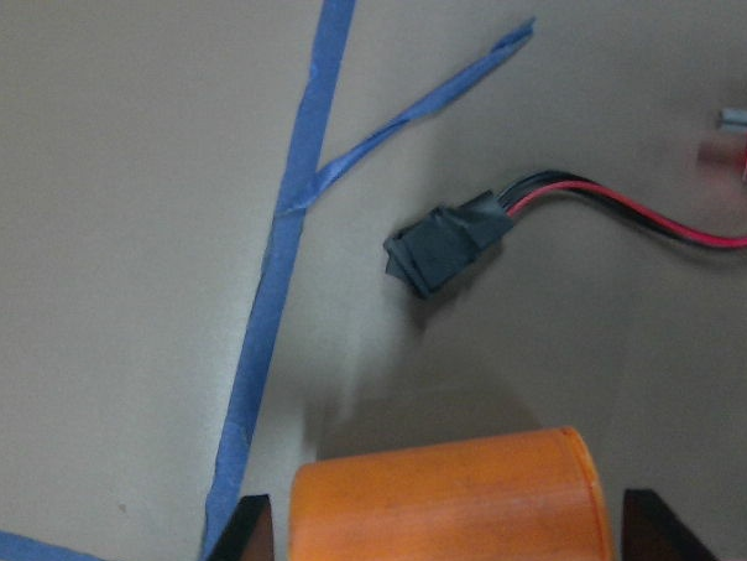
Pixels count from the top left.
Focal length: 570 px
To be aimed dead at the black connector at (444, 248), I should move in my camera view up.
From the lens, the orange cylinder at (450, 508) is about 145 millimetres away.
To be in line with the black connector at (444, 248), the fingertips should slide 1 millimetre right.
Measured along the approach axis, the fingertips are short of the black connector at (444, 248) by 14 millimetres.
